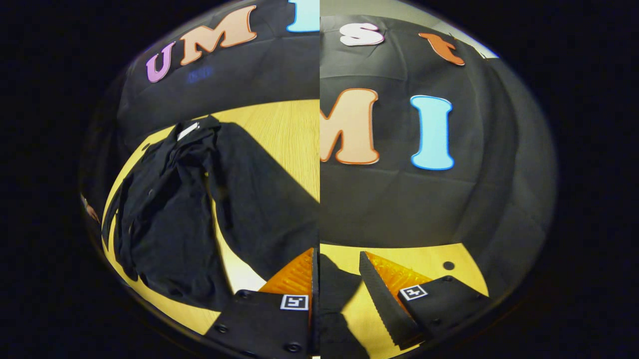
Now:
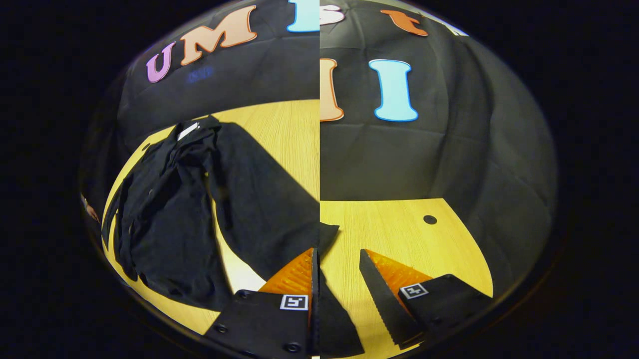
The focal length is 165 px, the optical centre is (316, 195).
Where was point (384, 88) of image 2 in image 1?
[424, 130]
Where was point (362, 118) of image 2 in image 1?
[398, 164]
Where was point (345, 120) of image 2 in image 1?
[379, 165]
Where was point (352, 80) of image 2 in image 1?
[392, 119]
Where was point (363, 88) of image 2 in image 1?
[403, 129]
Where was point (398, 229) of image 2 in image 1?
hidden
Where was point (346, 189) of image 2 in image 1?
[370, 238]
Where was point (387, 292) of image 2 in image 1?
on the gripper
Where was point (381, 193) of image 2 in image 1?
[405, 242]
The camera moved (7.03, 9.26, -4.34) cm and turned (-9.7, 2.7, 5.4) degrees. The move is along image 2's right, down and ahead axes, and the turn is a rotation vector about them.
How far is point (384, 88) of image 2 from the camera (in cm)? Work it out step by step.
Match in image 1: (424, 130)
Lens distortion: too large to triangulate
Depth by eye ≈ 44.4 cm
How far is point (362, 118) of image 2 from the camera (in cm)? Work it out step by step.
Match in image 1: (398, 164)
Lens distortion: too large to triangulate
Depth by eye ≈ 52.9 cm
